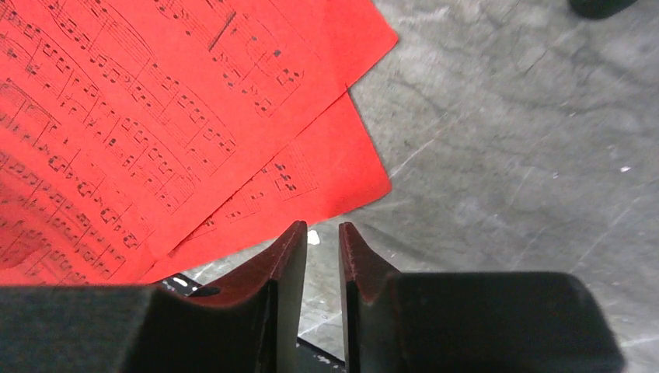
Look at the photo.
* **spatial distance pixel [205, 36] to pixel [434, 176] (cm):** 12.0
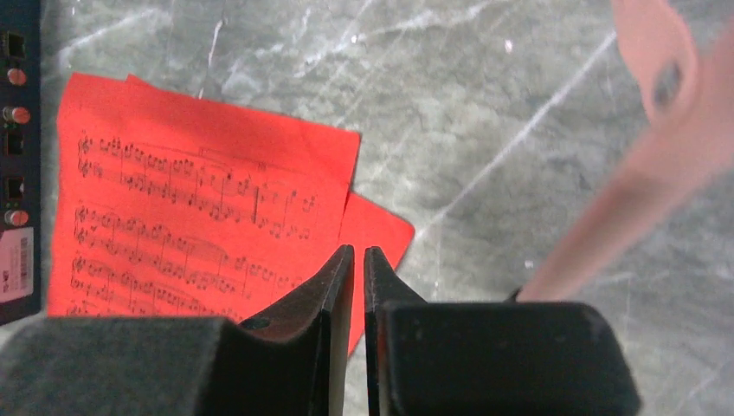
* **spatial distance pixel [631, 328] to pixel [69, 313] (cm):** 36.0
